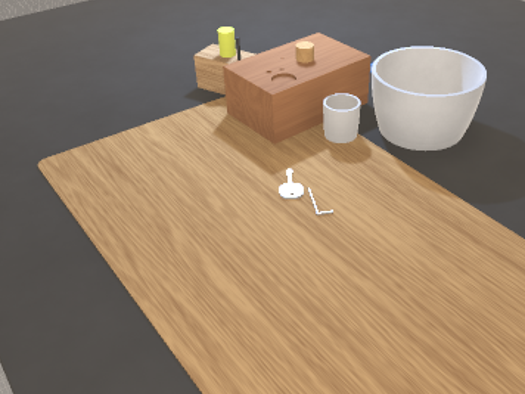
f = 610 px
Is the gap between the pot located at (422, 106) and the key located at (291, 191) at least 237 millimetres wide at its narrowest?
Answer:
no
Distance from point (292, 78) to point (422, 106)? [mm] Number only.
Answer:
172
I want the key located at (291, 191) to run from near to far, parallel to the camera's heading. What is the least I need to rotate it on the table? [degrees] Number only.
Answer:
1
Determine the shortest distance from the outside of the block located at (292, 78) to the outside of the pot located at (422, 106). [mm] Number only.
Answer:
24
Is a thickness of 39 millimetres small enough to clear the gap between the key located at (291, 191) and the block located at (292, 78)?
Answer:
yes
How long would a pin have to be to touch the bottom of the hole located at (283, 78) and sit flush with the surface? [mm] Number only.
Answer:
4
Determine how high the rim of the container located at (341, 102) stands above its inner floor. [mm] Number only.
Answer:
43
